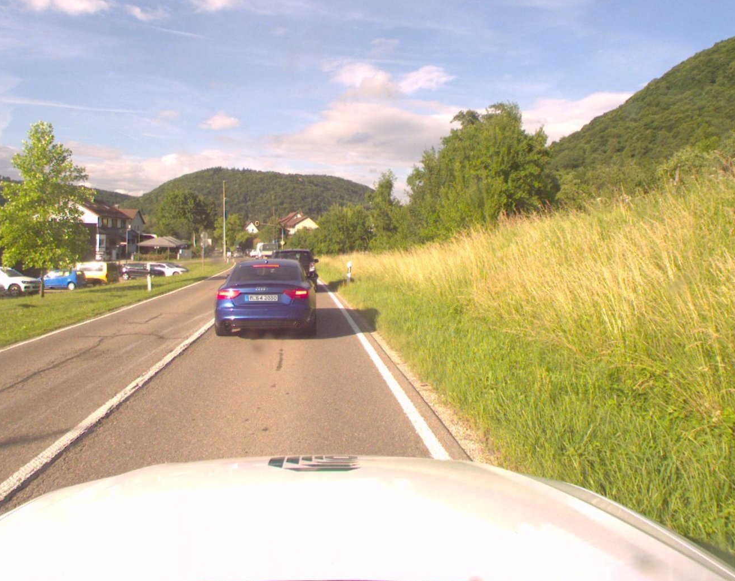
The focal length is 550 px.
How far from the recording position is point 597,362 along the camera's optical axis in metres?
6.27

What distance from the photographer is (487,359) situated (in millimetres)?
6724

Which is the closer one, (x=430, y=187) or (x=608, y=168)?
(x=430, y=187)

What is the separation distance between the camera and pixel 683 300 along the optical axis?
6177 millimetres

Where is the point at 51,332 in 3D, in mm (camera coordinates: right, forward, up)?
(-6404, 10412, -846)

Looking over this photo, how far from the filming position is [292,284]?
29.5 ft

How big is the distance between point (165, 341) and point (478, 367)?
530 centimetres

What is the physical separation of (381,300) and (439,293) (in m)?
1.44

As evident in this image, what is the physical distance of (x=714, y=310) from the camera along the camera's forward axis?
20.7 feet

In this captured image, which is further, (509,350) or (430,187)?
(430,187)

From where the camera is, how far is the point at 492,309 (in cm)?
1022

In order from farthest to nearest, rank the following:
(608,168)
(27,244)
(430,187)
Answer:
(608,168) > (430,187) > (27,244)

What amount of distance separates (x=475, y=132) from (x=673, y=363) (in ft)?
105

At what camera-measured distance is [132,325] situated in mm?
10965

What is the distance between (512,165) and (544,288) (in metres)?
25.1

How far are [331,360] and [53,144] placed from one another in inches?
873

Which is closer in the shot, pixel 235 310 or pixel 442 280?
pixel 235 310

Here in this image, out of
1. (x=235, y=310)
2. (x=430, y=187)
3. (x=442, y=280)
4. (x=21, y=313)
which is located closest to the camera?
(x=235, y=310)

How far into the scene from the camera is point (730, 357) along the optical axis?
4964 millimetres

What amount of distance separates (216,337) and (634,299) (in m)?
6.37

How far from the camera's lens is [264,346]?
8.60 metres

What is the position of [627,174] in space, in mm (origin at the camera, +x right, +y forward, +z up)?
(26343, 59378, 11959)

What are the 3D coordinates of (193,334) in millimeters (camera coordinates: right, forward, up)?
(-3209, 9676, -787)
